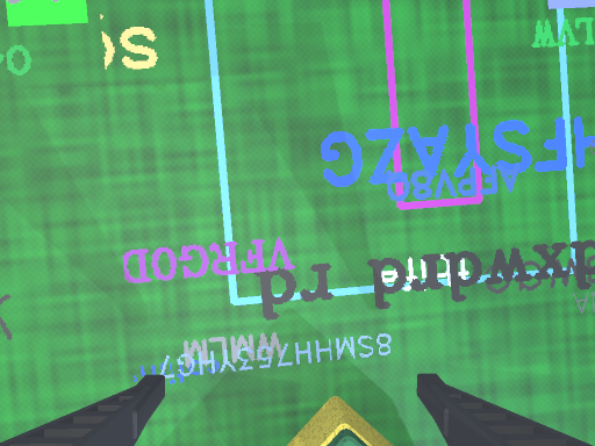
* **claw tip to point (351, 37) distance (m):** 0.138
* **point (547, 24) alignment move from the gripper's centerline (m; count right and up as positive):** [0.109, 0.143]
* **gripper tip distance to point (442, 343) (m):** 0.068
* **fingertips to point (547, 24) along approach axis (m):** 0.024
